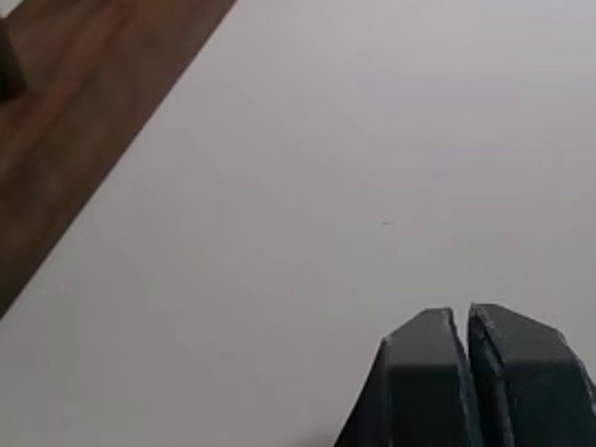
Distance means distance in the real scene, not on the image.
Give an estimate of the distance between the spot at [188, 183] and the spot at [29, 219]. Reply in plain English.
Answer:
My estimate is 3.0 centimeters.
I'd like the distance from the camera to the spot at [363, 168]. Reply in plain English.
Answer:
Estimated at 15.9 centimeters.
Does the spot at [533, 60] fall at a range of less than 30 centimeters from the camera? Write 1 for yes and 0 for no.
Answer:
1
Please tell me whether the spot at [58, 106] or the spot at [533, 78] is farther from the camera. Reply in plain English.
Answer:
I'd go with the spot at [533, 78].
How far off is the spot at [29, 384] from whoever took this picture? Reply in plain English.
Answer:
13.0 centimeters.
